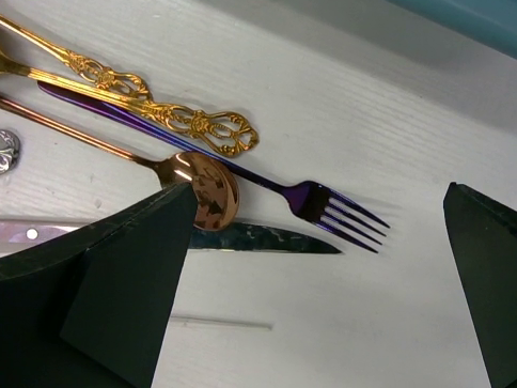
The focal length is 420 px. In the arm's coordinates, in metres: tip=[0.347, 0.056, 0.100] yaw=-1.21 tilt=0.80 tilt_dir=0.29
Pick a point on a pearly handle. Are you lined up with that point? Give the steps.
Pearly handle: pixel (13, 232)
Where the gripper would land, going straight down: (307, 160)
Gap right in the picture ~ -0.169 m
Gap up in the picture ~ -0.040 m
Picture right, in the arm's axes = (cos(yaw), sin(yaw)) = (cos(-1.21), sin(-1.21)) = (0.353, -0.936)
Picture up, in the arm's axes = (-sin(yaw), cos(yaw)) = (0.936, 0.353)
Move = gap right * picture right + gap up * picture up = -0.169 * (0.353, -0.936) + (-0.040) * (0.936, 0.353) = (-0.097, 0.144) m
Goal = tip + move = (0.347, 0.056) + (-0.097, 0.144) = (0.250, 0.200) m
Distance to move = sqrt((-0.097)**2 + 0.144**2) = 0.174 m
Lined up (within 0.02 m)? 0.174 >= 0.02, so no
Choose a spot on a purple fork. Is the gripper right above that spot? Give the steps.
Purple fork: pixel (347, 219)
Where the gripper would land, going straight down: (307, 160)
Gap right in the picture ~ 0.024 m
Gap up in the picture ~ -0.036 m
Picture right, in the arm's axes = (cos(yaw), sin(yaw)) = (cos(-1.21), sin(-1.21)) = (0.353, -0.936)
Picture up, in the arm's axes = (-sin(yaw), cos(yaw)) = (0.936, 0.353)
Move = gap right * picture right + gap up * picture up = 0.024 * (0.353, -0.936) + (-0.036) * (0.936, 0.353) = (-0.025, -0.035) m
Goal = tip + move = (0.347, 0.056) + (-0.025, -0.035) = (0.322, 0.021) m
Distance to move = sqrt((-0.025)**2 + (-0.035)**2) = 0.043 m
Lined up (within 0.02 m)? 0.043 >= 0.02, so no
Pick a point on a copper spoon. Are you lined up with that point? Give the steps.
Copper spoon: pixel (214, 195)
Where the gripper would land, going straight down: (307, 160)
Gap right in the picture ~ -0.049 m
Gap up in the picture ~ -0.015 m
Picture right, in the arm's axes = (cos(yaw), sin(yaw)) = (cos(-1.21), sin(-1.21)) = (0.353, -0.936)
Picture up, in the arm's axes = (-sin(yaw), cos(yaw)) = (0.936, 0.353)
Move = gap right * picture right + gap up * picture up = -0.049 * (0.353, -0.936) + (-0.015) * (0.936, 0.353) = (-0.031, 0.041) m
Goal = tip + move = (0.347, 0.056) + (-0.031, 0.041) = (0.316, 0.097) m
Distance to move = sqrt((-0.031)**2 + 0.041**2) = 0.051 m
Lined up (within 0.02 m)? 0.051 >= 0.02, so no
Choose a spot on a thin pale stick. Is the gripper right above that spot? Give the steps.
Thin pale stick: pixel (223, 323)
Where the gripper would land, going straight down: (307, 160)
Gap right in the picture ~ -0.051 m
Gap up in the picture ~ -0.098 m
Picture right, in the arm's axes = (cos(yaw), sin(yaw)) = (cos(-1.21), sin(-1.21)) = (0.353, -0.936)
Picture up, in the arm's axes = (-sin(yaw), cos(yaw)) = (0.936, 0.353)
Move = gap right * picture right + gap up * picture up = -0.051 * (0.353, -0.936) + (-0.098) * (0.936, 0.353) = (-0.110, 0.013) m
Goal = tip + move = (0.347, 0.056) + (-0.110, 0.013) = (0.237, 0.069) m
Distance to move = sqrt((-0.110)**2 + 0.013**2) = 0.111 m
Lined up (within 0.02 m)? 0.111 >= 0.02, so no
